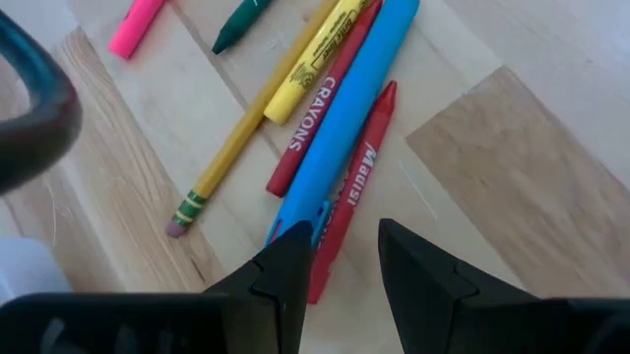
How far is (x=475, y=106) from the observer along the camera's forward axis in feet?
0.384

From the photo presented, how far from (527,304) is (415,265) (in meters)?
0.034

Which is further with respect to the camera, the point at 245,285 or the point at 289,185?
the point at 289,185

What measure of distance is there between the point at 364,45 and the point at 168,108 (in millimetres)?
89

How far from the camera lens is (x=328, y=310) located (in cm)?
11.8

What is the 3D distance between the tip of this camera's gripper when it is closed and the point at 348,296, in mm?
25

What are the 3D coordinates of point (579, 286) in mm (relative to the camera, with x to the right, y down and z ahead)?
(86, 35, 103)

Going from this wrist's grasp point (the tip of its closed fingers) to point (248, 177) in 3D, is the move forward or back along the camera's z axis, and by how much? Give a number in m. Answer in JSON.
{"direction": "forward", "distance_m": 0.021}

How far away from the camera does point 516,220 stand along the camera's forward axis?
11.0 centimetres

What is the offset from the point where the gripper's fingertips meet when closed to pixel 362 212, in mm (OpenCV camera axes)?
(7, -7, 10)

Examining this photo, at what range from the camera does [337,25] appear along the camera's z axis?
0.123m

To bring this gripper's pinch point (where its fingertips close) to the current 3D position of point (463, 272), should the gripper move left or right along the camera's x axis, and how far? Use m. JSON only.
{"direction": "right", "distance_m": 0.021}

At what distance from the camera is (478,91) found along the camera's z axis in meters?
0.118

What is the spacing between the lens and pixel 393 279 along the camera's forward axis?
3.54 inches

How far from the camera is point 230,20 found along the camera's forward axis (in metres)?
0.134

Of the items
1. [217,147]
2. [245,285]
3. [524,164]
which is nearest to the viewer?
[245,285]

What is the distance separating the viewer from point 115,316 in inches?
1.36

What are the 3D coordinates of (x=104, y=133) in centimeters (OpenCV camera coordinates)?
(-9.9, -2.2, 14.7)

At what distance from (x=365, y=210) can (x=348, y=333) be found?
0.045 metres

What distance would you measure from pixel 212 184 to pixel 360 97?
0.223ft

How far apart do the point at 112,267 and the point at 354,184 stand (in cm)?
11.1

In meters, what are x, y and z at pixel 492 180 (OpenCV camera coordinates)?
(0.062, 0.000, 0.113)

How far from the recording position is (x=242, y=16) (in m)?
0.134

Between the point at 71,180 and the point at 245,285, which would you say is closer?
the point at 245,285

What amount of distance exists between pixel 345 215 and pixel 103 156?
0.115m

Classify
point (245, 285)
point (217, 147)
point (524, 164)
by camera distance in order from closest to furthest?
1. point (245, 285)
2. point (524, 164)
3. point (217, 147)

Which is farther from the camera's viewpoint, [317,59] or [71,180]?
[71,180]
